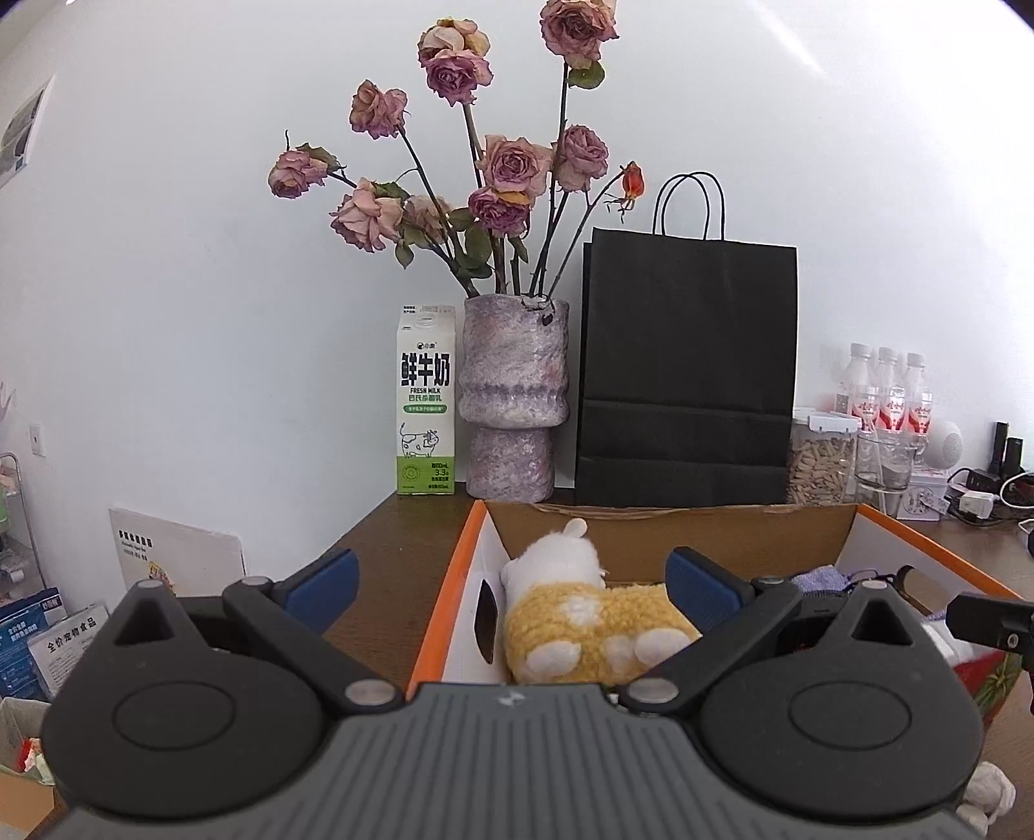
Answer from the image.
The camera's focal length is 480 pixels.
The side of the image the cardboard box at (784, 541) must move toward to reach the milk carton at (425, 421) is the left.
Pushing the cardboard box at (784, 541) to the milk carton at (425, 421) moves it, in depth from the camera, farther
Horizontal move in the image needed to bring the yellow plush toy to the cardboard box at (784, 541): right.
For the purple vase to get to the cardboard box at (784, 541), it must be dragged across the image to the right.
